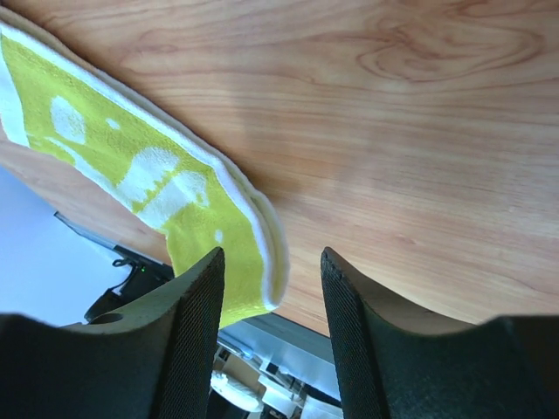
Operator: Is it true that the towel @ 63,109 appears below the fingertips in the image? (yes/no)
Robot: No.
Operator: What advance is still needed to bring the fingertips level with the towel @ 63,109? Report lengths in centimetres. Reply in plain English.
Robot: Looking down the gripper's axis, the fingertips are behind the towel @ 63,109 by 10.1 cm.
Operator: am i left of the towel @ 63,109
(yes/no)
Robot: no
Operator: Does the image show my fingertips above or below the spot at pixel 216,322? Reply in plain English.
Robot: The fingertips appear above the spot at pixel 216,322 in the image.
